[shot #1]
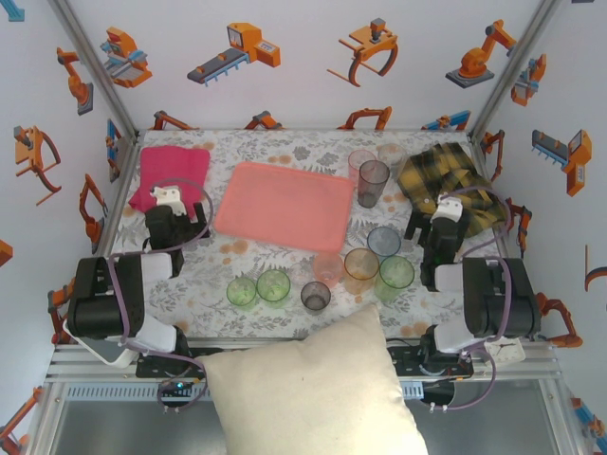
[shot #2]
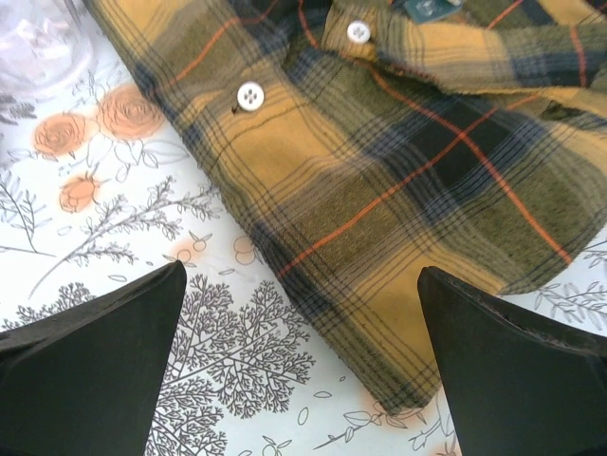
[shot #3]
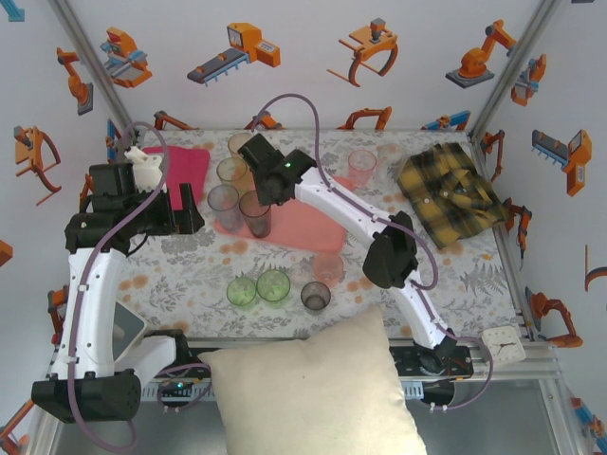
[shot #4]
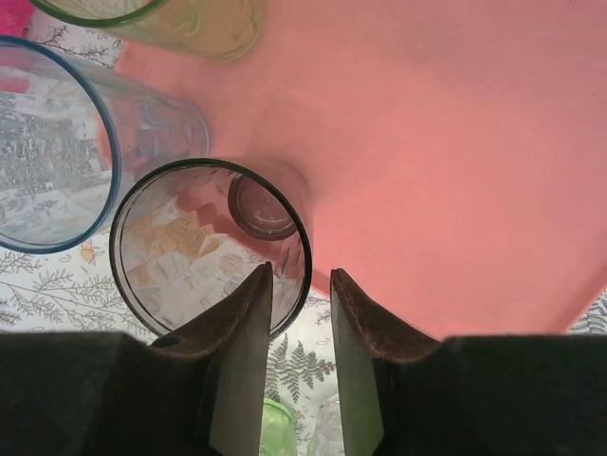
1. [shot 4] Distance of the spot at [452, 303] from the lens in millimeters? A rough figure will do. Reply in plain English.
Somewhere near 290mm.
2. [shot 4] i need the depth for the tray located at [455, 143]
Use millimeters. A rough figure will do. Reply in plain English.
Somewhere near 261mm.
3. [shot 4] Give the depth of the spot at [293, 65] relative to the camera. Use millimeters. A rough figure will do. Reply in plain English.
The spot at [293, 65] sits about 257mm away.
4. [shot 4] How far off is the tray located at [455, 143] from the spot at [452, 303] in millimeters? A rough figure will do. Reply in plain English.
approx 123mm
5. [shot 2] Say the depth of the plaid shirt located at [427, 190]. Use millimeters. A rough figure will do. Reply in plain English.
About 164mm.
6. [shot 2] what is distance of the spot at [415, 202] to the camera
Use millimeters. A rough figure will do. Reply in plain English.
It's about 164mm away.
